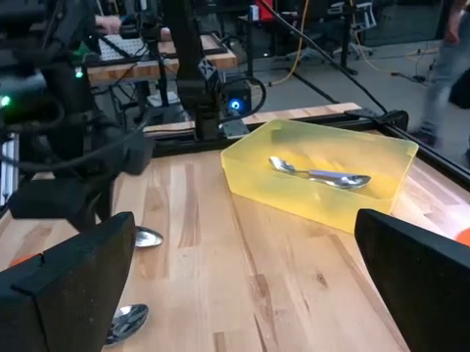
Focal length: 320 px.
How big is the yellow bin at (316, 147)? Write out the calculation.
Physical size ≈ 27.7 cm
Edge pixels: (221, 153), (398, 190)
Size in pixels = sqrt((398 - 221)^2 + (190 - 153)^2) = 181 px
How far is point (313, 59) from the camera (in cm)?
500.8
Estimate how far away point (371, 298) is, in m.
0.33
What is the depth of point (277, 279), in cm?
36.3
